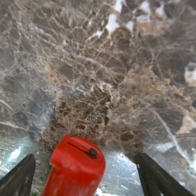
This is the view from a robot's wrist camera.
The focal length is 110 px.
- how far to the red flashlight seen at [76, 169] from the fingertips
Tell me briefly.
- Looks like 3.0 cm.
